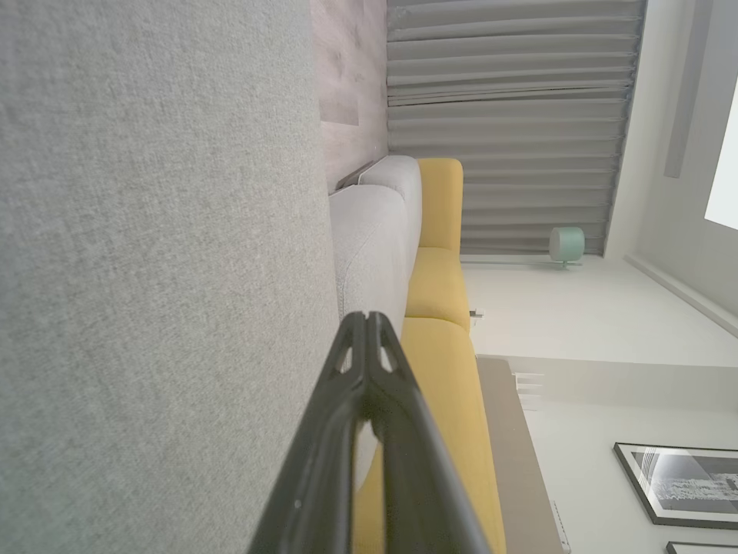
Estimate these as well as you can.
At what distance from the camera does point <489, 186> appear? around 139.6 inches
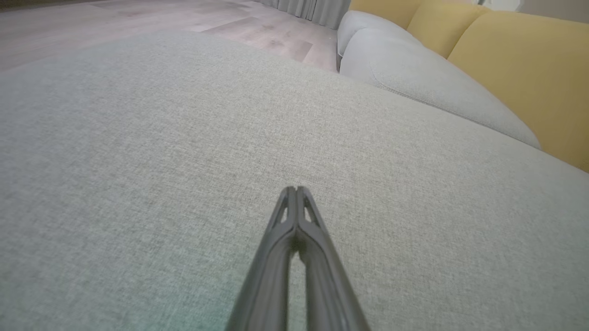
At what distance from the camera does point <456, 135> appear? around 11.6 inches
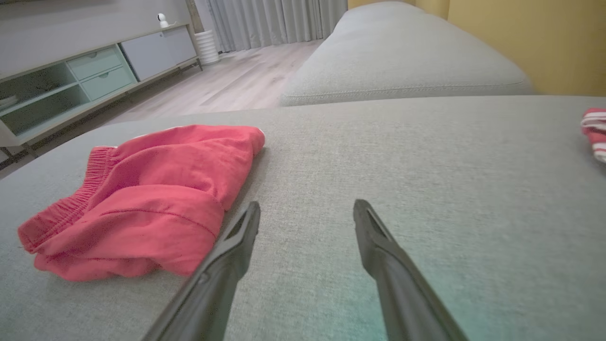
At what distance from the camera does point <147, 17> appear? around 93.3 inches
